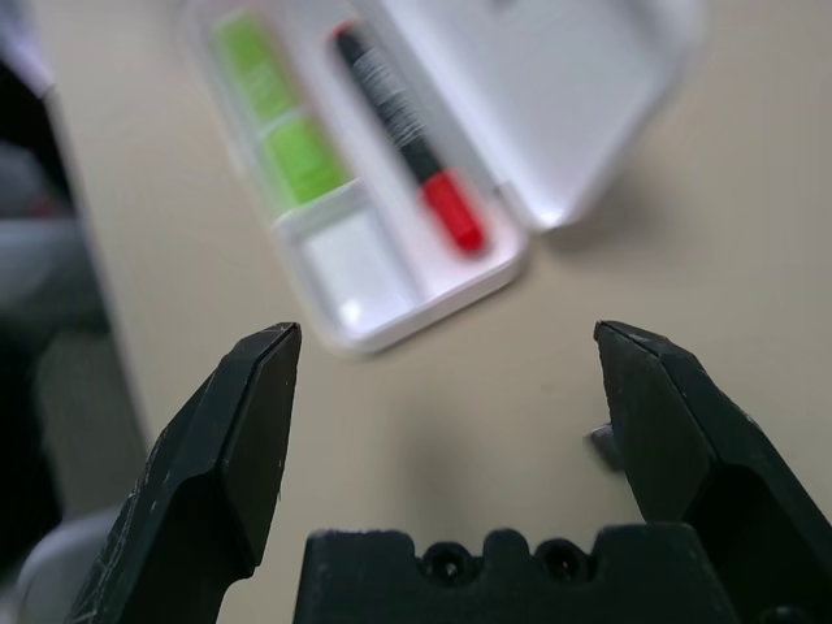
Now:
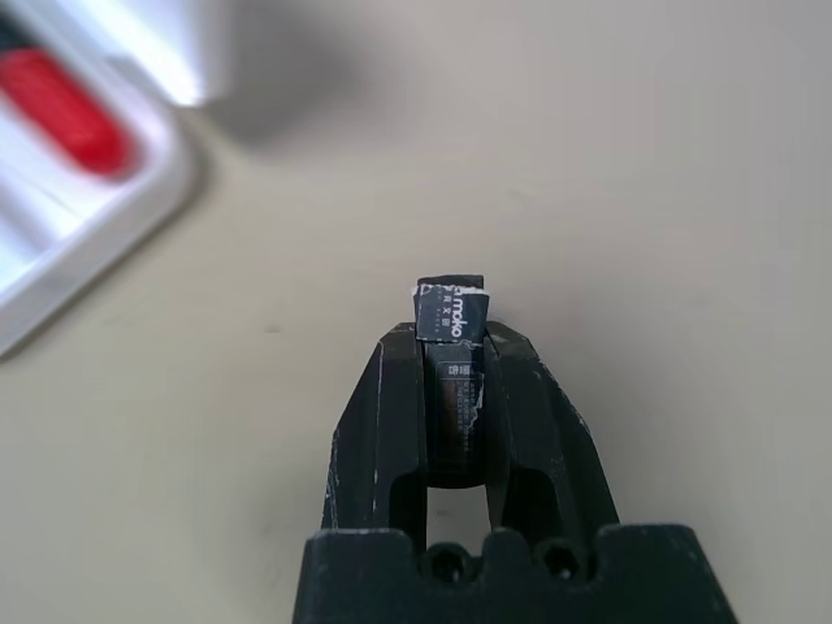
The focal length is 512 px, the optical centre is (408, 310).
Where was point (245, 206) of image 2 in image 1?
[548, 296]
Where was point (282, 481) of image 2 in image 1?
[532, 495]
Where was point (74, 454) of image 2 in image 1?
[401, 428]
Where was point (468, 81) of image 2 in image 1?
[737, 243]
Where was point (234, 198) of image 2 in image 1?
[542, 289]
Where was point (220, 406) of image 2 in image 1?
[501, 428]
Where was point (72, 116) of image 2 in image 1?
[459, 216]
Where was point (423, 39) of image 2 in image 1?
[706, 206]
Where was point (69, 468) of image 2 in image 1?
[396, 436]
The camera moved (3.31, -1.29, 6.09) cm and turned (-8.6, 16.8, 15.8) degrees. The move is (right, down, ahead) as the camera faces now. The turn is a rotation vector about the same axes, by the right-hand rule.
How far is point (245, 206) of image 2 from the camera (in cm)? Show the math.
Match in image 1: (548, 296)
Lens distortion: small
Without the rotation = (548, 296) rotated by (8.6, -16.8, -15.8) degrees = (378, 204)
Parallax in x = 378 - 245 = 133 px
Pixels from centre = 378 - 408 = -30 px
Depth = (focal length · move right - pixels from centre · move ahead) / parallax = (512 · 3.31 - (-30) · 6.09) / 133 = (1694.72 - (-182.7)) / 133 = 1877.42 / 133 = 14.1 cm
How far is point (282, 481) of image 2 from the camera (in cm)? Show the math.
Match in image 1: (532, 495)
Lens distortion: small
Without the rotation = (532, 495) rotated by (8.6, -16.8, -15.8) degrees = (411, 390)
Parallax in x = 411 - 282 = 129 px
Pixels from centre = 411 - 408 = 3 px
Depth = (focal length · move right - pixels from centre · move ahead) / parallax = (512 · 3.31 - 3 · 6.09) / 129 = (1694.72 - 18.27) / 129 = 1676.45 / 129 = 13.0 cm
